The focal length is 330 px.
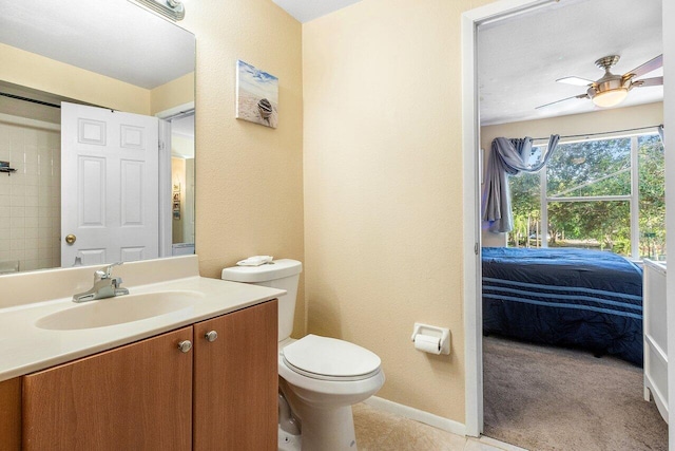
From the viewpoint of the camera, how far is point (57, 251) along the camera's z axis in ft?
3.81

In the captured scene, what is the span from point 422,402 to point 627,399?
129 centimetres

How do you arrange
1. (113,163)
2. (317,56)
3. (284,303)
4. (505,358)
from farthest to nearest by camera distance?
1. (505,358)
2. (317,56)
3. (284,303)
4. (113,163)

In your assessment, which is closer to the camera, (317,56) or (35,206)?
(35,206)

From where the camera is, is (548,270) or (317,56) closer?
(317,56)

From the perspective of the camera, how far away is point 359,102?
195 centimetres

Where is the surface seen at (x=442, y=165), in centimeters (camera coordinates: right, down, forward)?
(54, -31, 170)

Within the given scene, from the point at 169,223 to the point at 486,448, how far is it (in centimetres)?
180

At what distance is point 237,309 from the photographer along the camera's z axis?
104 cm

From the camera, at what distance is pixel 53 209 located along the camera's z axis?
1.15 metres

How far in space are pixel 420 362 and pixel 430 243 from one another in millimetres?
646

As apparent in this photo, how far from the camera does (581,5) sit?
208cm

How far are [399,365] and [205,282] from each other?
1.14m

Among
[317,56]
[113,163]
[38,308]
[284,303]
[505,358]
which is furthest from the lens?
[505,358]

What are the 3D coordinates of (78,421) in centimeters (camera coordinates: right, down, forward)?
(-54, 41, 69)

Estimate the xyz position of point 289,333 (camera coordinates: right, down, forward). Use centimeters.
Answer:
(-25, 56, 173)

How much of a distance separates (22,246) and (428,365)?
1793 millimetres

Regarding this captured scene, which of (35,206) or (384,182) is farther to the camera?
(384,182)

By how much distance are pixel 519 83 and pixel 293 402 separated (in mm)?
3451

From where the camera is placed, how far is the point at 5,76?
3.44 ft

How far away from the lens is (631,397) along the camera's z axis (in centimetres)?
198

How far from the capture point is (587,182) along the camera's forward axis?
4.23 meters

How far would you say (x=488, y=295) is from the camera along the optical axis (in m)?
2.96
